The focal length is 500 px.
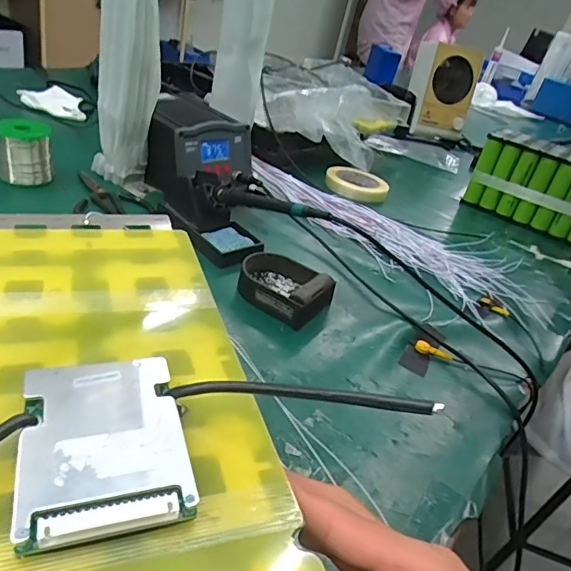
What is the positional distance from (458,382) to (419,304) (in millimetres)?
117

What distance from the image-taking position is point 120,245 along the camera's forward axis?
1.104 ft

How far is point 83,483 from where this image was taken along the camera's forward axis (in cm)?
17.8

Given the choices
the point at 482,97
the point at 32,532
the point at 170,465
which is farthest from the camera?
the point at 482,97

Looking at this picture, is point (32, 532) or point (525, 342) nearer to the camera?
point (32, 532)

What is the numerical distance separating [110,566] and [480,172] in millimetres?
998

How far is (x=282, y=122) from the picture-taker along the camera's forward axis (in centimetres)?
89.2

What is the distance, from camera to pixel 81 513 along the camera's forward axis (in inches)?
6.68

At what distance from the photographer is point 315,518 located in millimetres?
207

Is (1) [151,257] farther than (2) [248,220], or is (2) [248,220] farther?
(2) [248,220]

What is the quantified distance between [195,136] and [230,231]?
0.515 ft

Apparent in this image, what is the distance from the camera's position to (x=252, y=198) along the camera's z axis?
567 millimetres

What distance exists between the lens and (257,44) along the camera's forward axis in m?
0.789

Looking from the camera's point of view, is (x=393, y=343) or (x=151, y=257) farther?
(x=393, y=343)

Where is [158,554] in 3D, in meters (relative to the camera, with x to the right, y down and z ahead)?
(-0.045, 0.094, 0.175)

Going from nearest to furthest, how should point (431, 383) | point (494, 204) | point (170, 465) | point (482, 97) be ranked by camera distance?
point (170, 465) < point (431, 383) < point (494, 204) < point (482, 97)

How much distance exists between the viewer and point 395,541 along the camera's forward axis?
20.0cm

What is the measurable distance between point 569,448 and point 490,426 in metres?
0.563

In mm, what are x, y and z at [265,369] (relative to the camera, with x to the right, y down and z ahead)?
(-19, 79, 470)

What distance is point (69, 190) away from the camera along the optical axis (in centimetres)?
69.7

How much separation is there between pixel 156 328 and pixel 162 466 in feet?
0.327

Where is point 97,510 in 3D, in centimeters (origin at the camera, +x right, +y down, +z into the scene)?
(-6.5, 7.8, 17.2)

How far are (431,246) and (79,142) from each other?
0.632 meters
